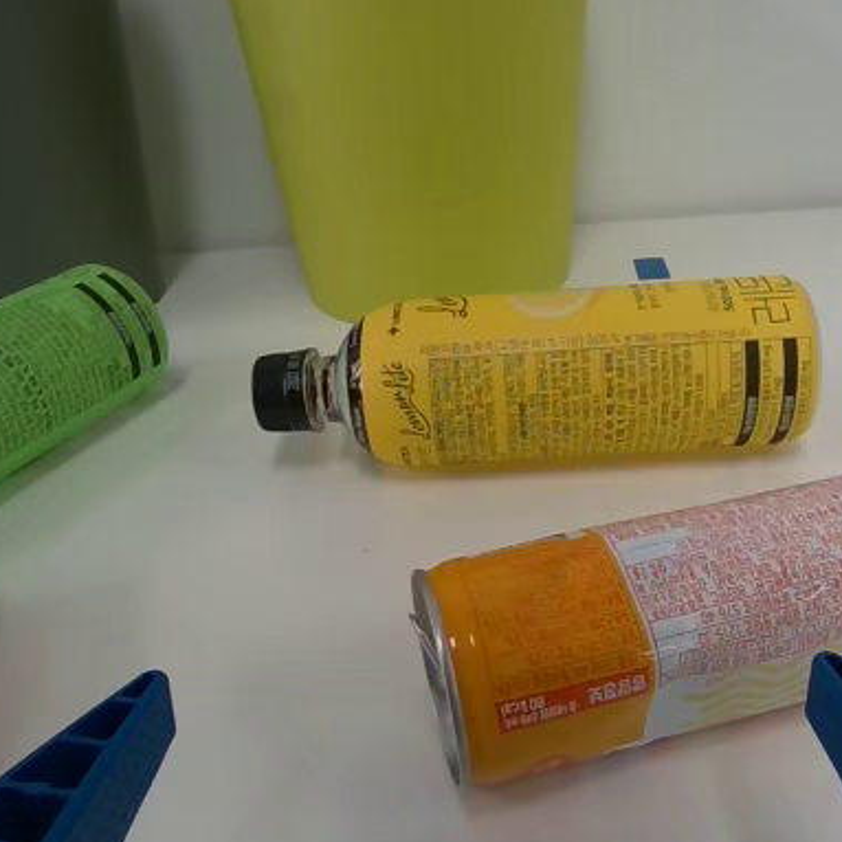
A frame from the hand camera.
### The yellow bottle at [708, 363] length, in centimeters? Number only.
20.5

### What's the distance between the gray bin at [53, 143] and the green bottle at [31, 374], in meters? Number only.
0.170

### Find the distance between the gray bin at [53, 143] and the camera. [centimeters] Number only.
44.4

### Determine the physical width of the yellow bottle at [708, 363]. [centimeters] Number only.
6.0

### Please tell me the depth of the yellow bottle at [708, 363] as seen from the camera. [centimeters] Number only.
30.0

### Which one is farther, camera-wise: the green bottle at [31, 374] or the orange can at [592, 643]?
green bottle

